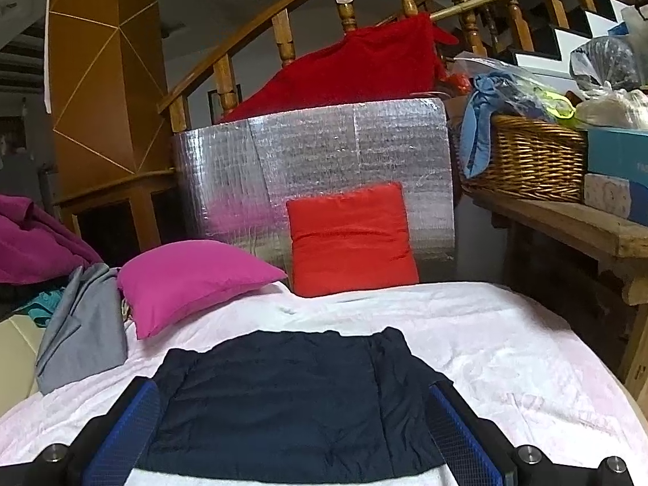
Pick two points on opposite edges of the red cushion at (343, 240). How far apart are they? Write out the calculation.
Physical span ~ 38.1 cm
Edge pixels: (291, 248), (408, 232)
Apparent span = sqrt((408 - 291)**2 + (248 - 232)**2) = 118 px
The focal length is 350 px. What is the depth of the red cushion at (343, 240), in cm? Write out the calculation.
Distance = focal length * physical span / apparent span = 350 * 38.1 / 118 = 113.0 cm
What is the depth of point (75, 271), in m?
0.844
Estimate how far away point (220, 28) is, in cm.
326.9
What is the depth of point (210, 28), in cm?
325.3
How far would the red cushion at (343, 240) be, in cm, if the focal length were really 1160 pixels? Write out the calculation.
Distance = focal length * physical span / apparent span = 1160 * 38.1 / 118 = 374.5 cm
